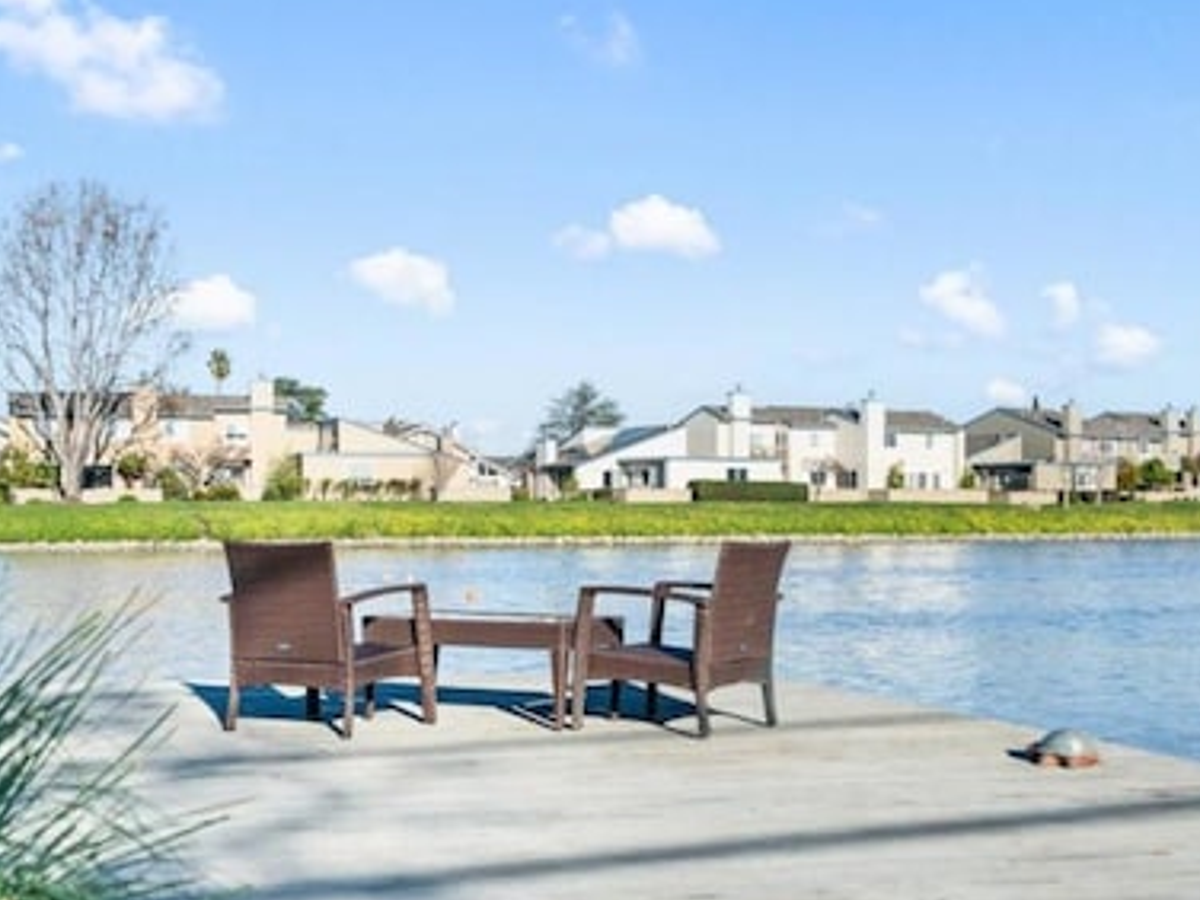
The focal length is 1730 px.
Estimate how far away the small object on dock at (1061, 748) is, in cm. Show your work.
Endpoints: (1010, 750), (1101, 750)
Real size ~ 35.3 cm
Apparent size = 1101 - 1010 = 91 px
Distance from the camera = focal length * real size / apparent size = 1730 * 35.3 / 91 = 671.1 cm
